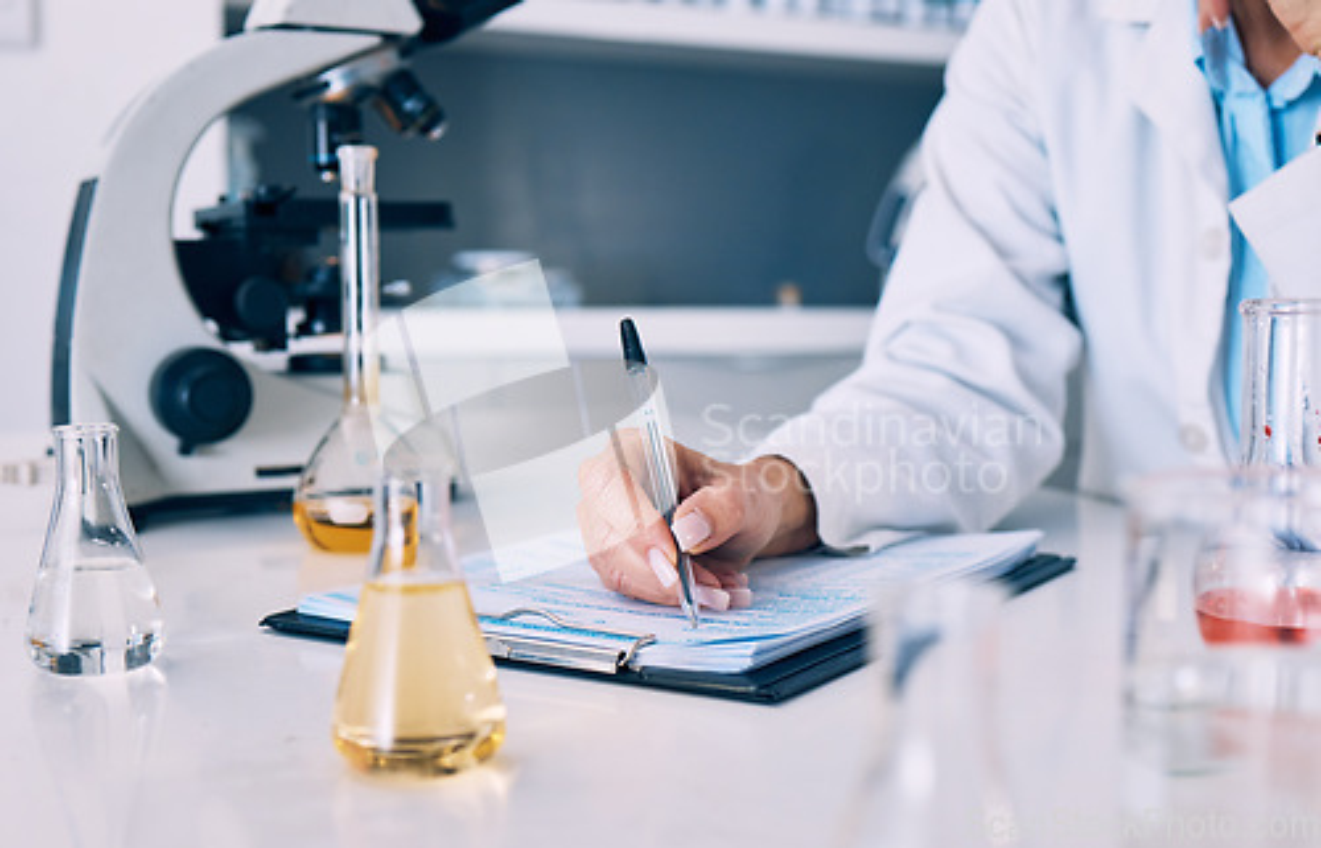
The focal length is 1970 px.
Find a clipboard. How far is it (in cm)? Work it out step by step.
Location: (690, 682)
Edges: (270, 627), (1071, 564)
Size in the image = sqrt((1071 - 270)^2 + (627 - 564)^2) = 803 px
Actual size: about 32.5 cm
Depth = focal length * actual size / size in the image = 1970 * 32.5 / 803 = 79.7 cm
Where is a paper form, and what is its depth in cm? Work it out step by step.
Location: (733, 632)
Edges: (299, 611), (1034, 548)
Size in the image = sqrt((1034 - 299)^2 + (611 - 548)^2) = 738 px
Actual size: about 32.6 cm
Depth = focal length * actual size / size in the image = 1970 * 32.6 / 738 = 87.0 cm
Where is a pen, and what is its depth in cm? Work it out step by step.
Location: (656, 455)
Edges: (627, 318), (696, 624)
Size in the image = sqrt((696 - 627)^2 + (624 - 318)^2) = 314 px
Actual size: about 13.4 cm
Depth = focal length * actual size / size in the image = 1970 * 13.4 / 314 = 84.1 cm
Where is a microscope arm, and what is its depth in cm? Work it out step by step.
Location: (143, 262)
Edges: (133, 500), (223, 40)
Size in the image = sqrt((223 - 133)^2 + (500 - 40)^2) = 469 px
Actual size: about 27.3 cm
Depth = focal length * actual size / size in the image = 1970 * 27.3 / 469 = 114.7 cm
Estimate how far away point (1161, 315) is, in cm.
127.7
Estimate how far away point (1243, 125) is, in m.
1.216
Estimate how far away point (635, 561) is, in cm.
85.8
